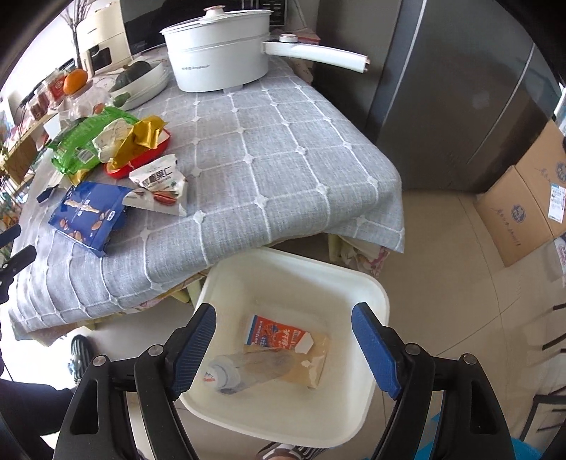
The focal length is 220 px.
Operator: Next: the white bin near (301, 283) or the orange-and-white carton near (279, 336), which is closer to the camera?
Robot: The white bin is closer.
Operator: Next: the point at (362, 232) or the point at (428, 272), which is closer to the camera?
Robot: The point at (362, 232) is closer.
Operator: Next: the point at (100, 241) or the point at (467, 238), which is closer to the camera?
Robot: The point at (100, 241) is closer.
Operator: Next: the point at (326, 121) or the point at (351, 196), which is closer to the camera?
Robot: The point at (351, 196) is closer.
